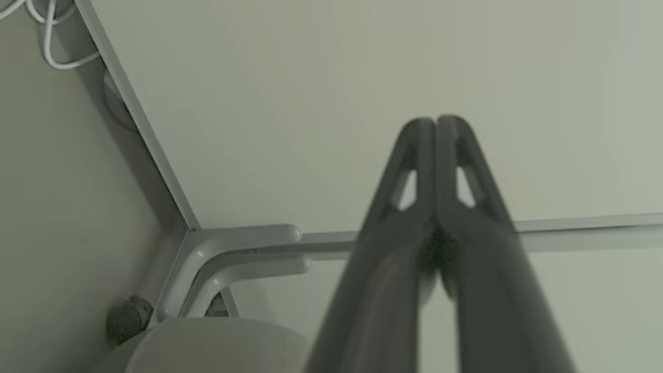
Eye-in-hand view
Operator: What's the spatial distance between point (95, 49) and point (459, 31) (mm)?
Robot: About 527 millimetres.
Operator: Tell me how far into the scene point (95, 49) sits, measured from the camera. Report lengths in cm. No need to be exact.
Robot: About 87 centimetres.
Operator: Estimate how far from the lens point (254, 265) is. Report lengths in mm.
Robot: About 1023 millimetres.
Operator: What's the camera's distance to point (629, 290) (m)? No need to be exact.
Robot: About 0.91 metres.
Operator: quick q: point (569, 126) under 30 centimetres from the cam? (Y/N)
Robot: N.
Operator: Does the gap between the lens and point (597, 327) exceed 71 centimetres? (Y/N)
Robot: Y.
